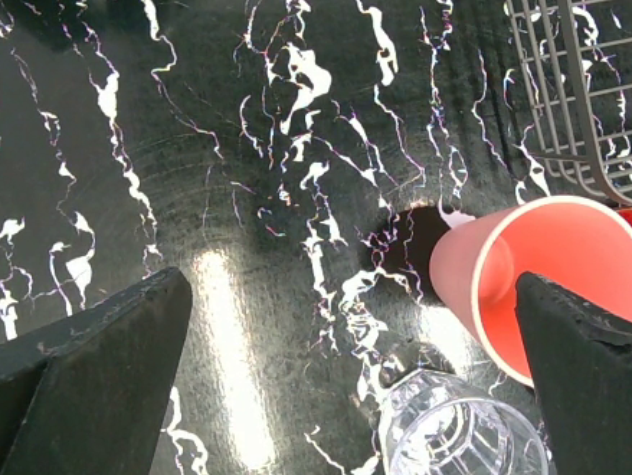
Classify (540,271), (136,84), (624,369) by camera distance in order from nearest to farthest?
(624,369), (540,271), (136,84)

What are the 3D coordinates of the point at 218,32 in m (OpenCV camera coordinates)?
(-0.062, -0.131, 0.358)

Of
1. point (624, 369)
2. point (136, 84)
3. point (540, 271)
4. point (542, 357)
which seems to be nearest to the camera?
point (624, 369)

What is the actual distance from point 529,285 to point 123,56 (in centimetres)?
30.7

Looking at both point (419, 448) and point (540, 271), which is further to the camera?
point (419, 448)

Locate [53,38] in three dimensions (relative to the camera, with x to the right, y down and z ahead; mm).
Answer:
(-162, -124, 353)

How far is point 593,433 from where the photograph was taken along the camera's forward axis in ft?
0.325

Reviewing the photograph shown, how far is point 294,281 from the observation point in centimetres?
36.6

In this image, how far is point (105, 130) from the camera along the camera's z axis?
35.7cm

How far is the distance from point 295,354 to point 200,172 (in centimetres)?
13.2

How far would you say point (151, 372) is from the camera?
12.6 cm

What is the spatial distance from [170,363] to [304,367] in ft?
0.781

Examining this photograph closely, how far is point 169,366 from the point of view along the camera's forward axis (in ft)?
0.454

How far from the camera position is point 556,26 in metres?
0.369

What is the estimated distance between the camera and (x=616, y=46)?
37.0 cm

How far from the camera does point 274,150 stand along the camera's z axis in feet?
1.189

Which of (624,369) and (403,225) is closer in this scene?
(624,369)

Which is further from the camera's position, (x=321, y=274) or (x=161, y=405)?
(x=321, y=274)

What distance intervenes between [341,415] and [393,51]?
9.51 inches

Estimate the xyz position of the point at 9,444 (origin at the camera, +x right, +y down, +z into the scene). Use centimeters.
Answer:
(-4.0, 2.7, 7.7)

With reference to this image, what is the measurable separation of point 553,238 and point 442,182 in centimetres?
9.3

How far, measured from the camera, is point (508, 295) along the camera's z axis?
362 millimetres

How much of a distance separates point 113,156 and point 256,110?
9.4 centimetres
